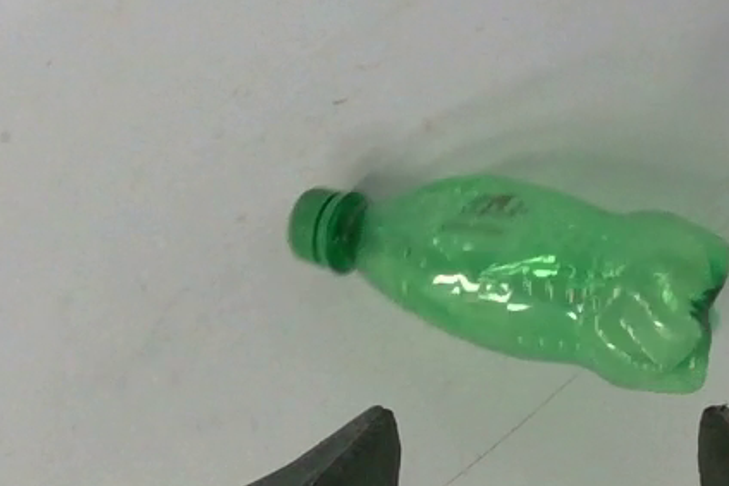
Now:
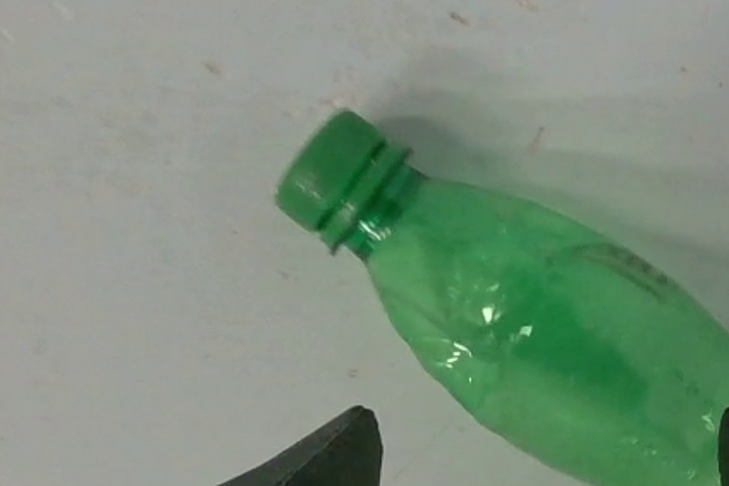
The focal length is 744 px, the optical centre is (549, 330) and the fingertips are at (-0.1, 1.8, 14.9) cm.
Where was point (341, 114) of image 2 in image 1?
[307, 191]
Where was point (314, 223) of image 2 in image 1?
[313, 256]
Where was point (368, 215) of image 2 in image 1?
[339, 237]
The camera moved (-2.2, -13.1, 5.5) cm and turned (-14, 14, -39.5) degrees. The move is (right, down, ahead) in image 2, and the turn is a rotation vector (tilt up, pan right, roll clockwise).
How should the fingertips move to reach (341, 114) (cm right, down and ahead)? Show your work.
In image 1: (307, 191)
Lens distortion: small
With the camera's turn undone = (307, 191) rotated by (14, -14, 39.5) degrees = (311, -246)
Shift in y = -246 - 114 = -360 px
Pixels from centre = -246 - 330 = -576 px
Depth = (focal length * move down - pixels from centre * move ahead) / shift = (744 * (-13.1) - (-576) * 5.5) / (-360) = (-9746.4 - (-3168)) / (-360) = -6578.4 / (-360) = 18.3 cm
Right of the camera = (x - centre x) * depth / focal length = (341 - 549) * 18.3 / 744 = -5.1 cm
Down from the camera = (y - centre y) * depth / focal length = (114 - 330) * 18.3 / 744 = -5.3 cm
Offset = (right, down, depth) - fingertips = (-5.1, -5.3, 18.3) - (-0.1, 1.8, 14.9) = (-5.0, -7.1, 3.4) cm
If I closed now, would that point be between the fingertips? no
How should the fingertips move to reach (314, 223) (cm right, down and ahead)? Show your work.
In image 1: (313, 256)
Lens distortion: small
With the camera's turn undone = (313, 256) rotated by (14, -14, 39.5) degrees = (270, -173)
Shift in y = -173 - 223 = -396 px
Pixels from centre = -173 - 330 = -503 px
Depth = (focal length * move down - pixels from centre * move ahead) / shift = (744 * (-13.1) - (-503) * 5.5) / (-396) = (-9746.4 - (-2766.5)) / (-396) = -6979.9 / (-396) = 17.6 cm
Right of the camera = (x - centre x) * depth / focal length = (314 - 549) * 17.6 / 744 = -5.6 cm
Down from the camera = (y - centre y) * depth / focal length = (223 - 330) * 17.6 / 744 = -2.5 cm
Offset = (right, down, depth) - fingertips = (-5.6, -2.5, 17.6) - (-0.1, 1.8, 14.9) = (-5.5, -4.3, 2.7) cm
If I closed now, would that point be between the fingertips? no
